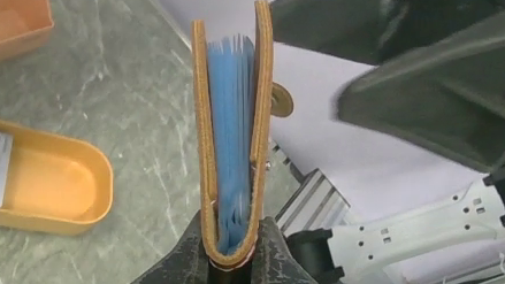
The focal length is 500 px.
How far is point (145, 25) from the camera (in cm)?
78.9
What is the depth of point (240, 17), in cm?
83.3
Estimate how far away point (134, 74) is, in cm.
72.6
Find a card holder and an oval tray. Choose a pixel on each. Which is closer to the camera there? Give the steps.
Card holder: pixel (235, 146), depth ≈ 11.4 cm
Oval tray: pixel (51, 192), depth ≈ 55.1 cm
Comparison: 11.4 < 55.1
Answer: card holder
